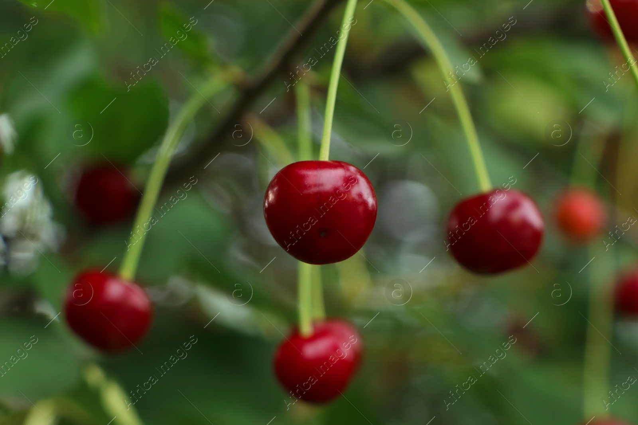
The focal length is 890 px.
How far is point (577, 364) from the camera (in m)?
0.30
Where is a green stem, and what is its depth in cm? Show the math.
Location: (161, 171)
Endpoints: (119, 275), (217, 76)
Apparent size = sqrt((217 - 119)^2 + (275 - 76)^2) = 222 px
Actual size: about 5.2 cm
Distance = focal length * actual size / apparent size = 890 * 5.2 / 222 = 20.8 cm
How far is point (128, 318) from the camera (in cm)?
19.3
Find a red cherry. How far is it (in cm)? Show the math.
Location: (321, 210)
Endpoints: (263, 204), (376, 215)
Apparent size = sqrt((376 - 263)^2 + (215 - 204)^2) = 114 px
Actual size: about 2.0 cm
Distance = focal length * actual size / apparent size = 890 * 2.0 / 114 = 15.6 cm
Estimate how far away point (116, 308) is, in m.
0.19
